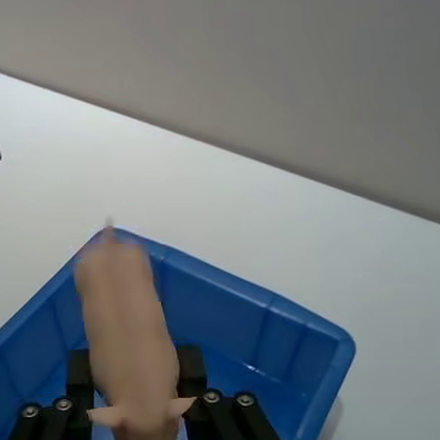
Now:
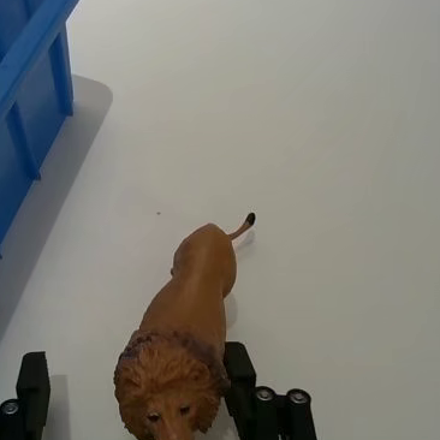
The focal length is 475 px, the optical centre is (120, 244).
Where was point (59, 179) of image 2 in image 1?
out of view
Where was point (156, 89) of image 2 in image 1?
[384, 413]
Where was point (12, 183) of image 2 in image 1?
out of view
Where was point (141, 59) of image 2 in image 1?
[369, 374]
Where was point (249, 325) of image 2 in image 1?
out of view
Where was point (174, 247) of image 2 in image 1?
out of view
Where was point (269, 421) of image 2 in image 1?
on the gripper
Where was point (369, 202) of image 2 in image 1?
out of view
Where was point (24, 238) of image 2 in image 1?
out of view
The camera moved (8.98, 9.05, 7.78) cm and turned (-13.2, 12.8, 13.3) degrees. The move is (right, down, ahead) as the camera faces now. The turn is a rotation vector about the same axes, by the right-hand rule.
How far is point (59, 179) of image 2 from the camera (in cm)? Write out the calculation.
Match in image 1: out of view, so can't triangulate
Depth by eye ≈ 24.2 cm
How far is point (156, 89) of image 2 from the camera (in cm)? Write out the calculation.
Match in image 1: (384, 413)
Lens distortion: small
Corrected for the turn = (384, 413) rotated by (13.2, -12.8, -13.3) degrees = (267, 243)
Parallax in y = 243 − 89 = 154 px
Pixels from centre = 243 − 244 = -1 px
Depth = (focal length × move down − pixels from centre × move ahead) / parallax = (475 × 9.05 − (-1) × 7.78) / 154 = (4298.75 − (-7.78)) / 154 = 4306.53 / 154 = 28.0 cm
